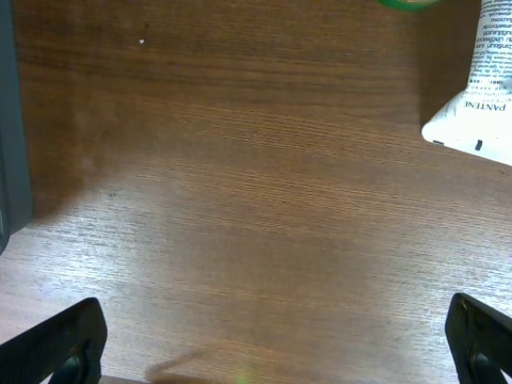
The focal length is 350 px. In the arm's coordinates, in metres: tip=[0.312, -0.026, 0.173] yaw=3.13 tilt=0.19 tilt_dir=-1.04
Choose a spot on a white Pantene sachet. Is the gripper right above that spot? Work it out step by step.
White Pantene sachet: pixel (489, 123)
Where the gripper would land: (300, 168)
Offset right in the picture ≈ 0.113 m
Offset up in the picture ≈ 0.041 m
Picture right, in the arm's axes = (cos(yaw), sin(yaw)) = (cos(3.13), sin(3.13)) = (-1.000, 0.012)
Picture up, in the arm's axes = (-sin(yaw), cos(yaw)) = (-0.012, -1.000)
Move = offset right · picture right + offset up · picture up = 0.113 · (-1.000, 0.012) + 0.041 · (-0.012, -1.000) = (-0.113, -0.040) m
New position = tip + move = (0.312, -0.026) + (-0.113, -0.040) = (0.199, -0.066) m
Distance to move = √((-0.113)² + (-0.040)²) = 0.120 m
Lined up (within 0.02 m)? 0.120 ≥ 0.02, so no
